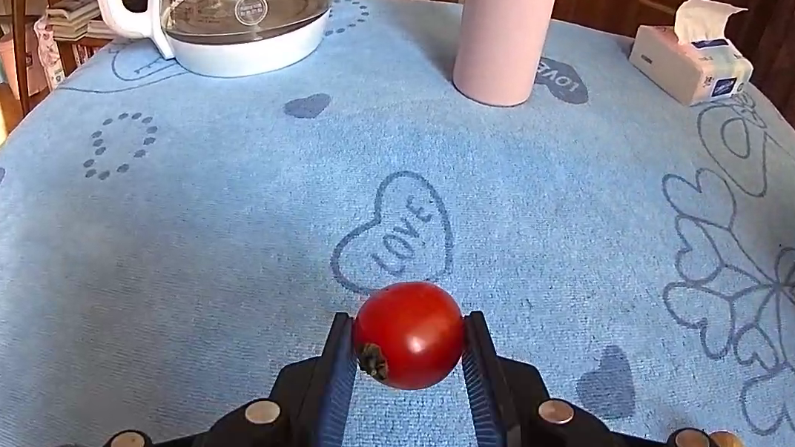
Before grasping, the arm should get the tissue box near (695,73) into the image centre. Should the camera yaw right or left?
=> right
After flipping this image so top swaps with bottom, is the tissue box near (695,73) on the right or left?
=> right
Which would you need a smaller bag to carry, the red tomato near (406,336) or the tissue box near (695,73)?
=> the red tomato
